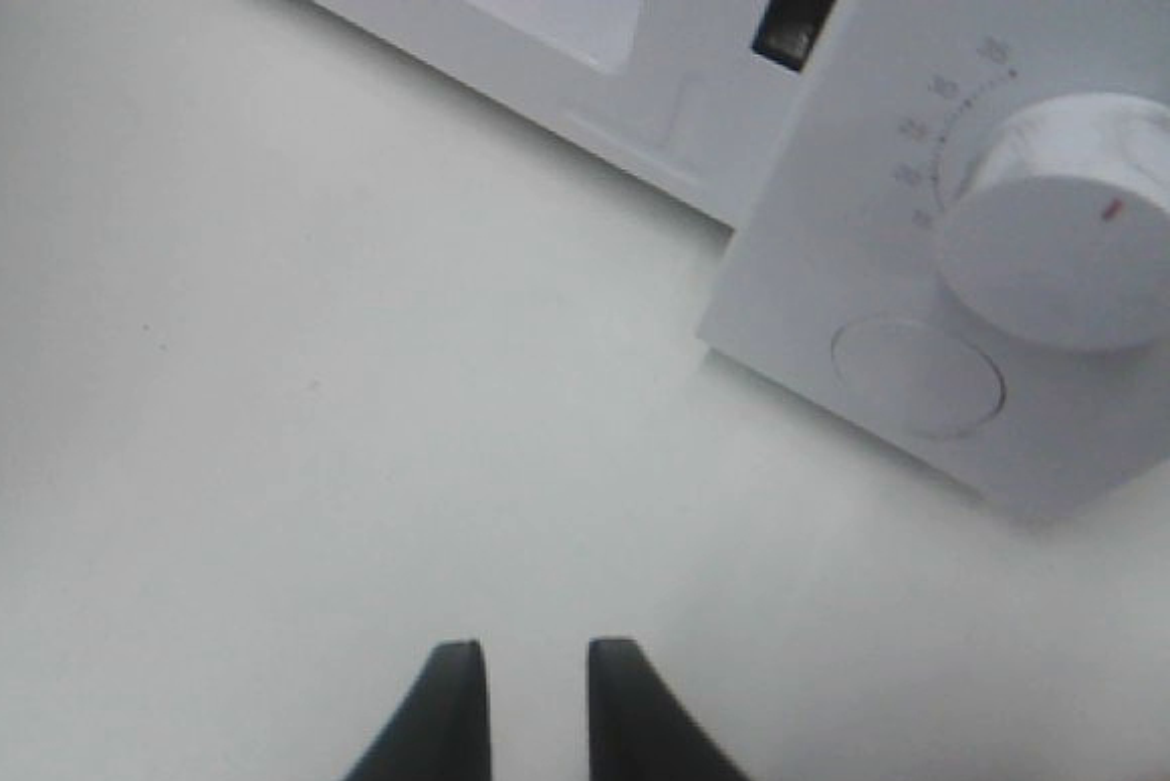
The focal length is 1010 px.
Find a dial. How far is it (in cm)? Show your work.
Location: (1060, 225)
Edges: (1051, 97), (1051, 346)
Span in pixels = 346 - 97 = 249 px
True span ≈ 3.8 cm
Depth = focal length * true span / span in pixels = 1010 * 3.8 / 249 = 15.4 cm
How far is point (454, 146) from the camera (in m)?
0.277
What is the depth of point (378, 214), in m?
0.268
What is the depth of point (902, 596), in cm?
23.9
